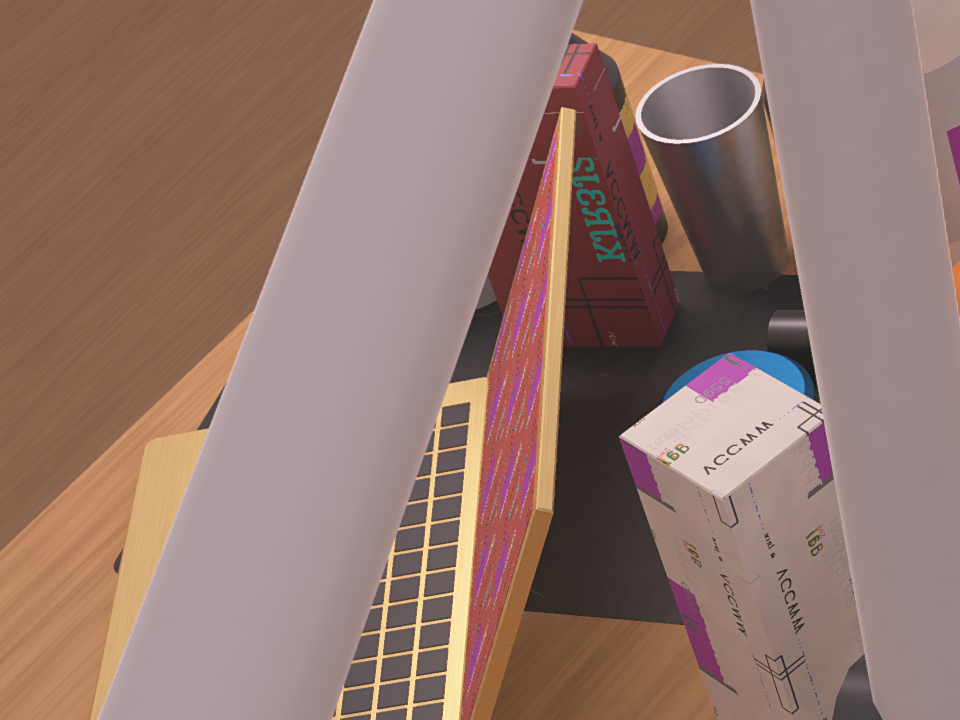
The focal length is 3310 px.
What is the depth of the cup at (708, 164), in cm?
185.2
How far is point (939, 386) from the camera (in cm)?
128.3
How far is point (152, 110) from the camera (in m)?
3.505
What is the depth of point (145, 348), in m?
3.183
